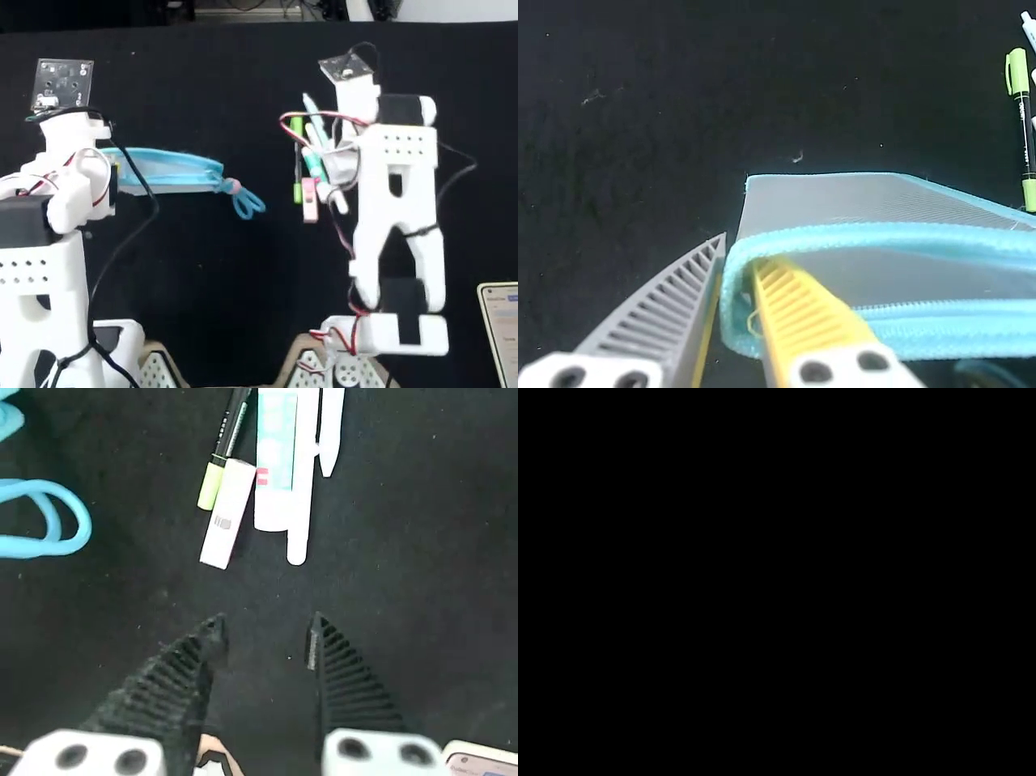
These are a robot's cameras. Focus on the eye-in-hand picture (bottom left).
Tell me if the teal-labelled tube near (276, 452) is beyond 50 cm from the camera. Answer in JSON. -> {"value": false}
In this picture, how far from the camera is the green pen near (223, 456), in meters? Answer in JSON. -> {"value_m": 0.207}
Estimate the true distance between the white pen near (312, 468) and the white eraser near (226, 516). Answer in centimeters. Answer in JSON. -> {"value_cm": 5.7}
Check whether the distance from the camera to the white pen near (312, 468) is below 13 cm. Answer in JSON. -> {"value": false}
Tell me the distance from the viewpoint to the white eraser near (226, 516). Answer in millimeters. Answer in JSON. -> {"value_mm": 210}
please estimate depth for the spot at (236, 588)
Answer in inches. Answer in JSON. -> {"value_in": 9.4}
